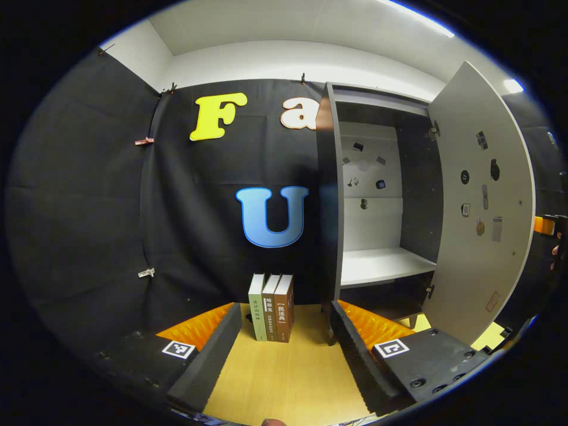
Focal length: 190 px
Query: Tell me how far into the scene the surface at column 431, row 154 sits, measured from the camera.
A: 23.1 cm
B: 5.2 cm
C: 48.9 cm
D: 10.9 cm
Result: C
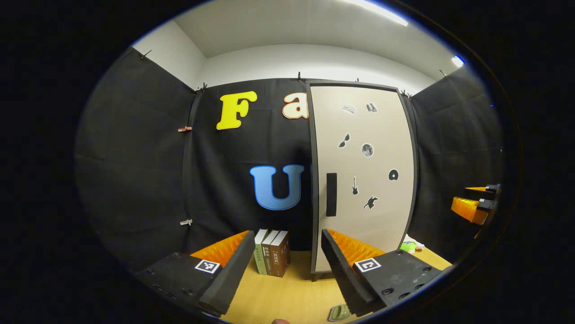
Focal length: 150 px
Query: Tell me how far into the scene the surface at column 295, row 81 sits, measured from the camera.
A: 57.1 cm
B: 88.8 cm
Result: B
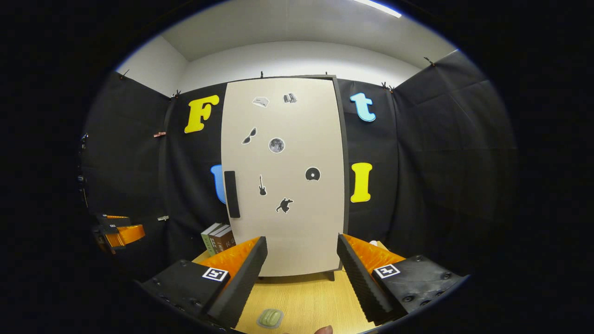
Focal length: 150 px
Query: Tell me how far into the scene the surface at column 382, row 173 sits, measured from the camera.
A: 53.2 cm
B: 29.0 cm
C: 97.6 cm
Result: C
